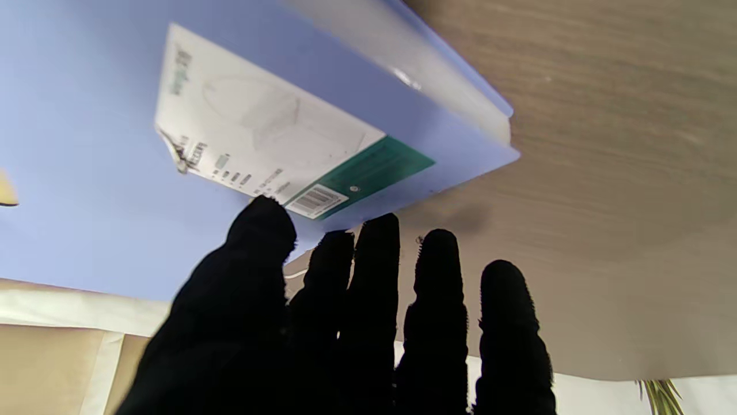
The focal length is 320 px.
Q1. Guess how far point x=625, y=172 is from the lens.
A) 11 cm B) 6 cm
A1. A)

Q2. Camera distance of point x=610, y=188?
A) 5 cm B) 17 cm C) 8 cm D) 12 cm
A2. D)

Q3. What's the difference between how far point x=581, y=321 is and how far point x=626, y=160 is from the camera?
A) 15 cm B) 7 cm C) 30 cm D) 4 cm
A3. A)

